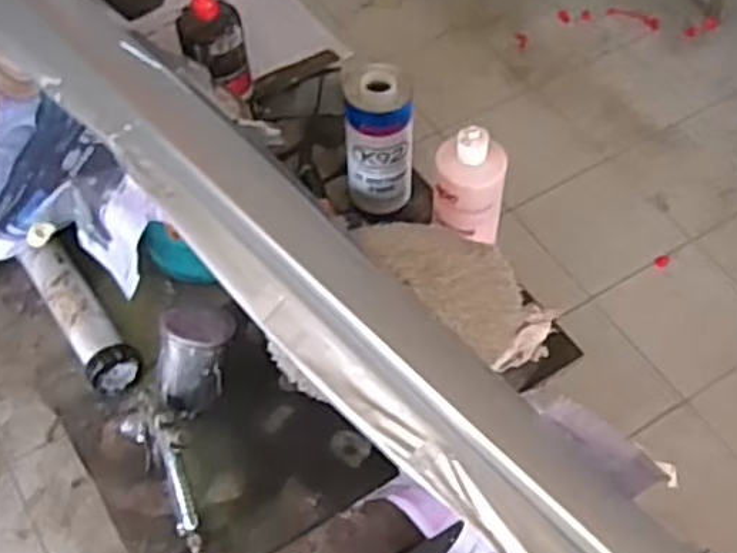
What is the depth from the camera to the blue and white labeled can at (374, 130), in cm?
107.6
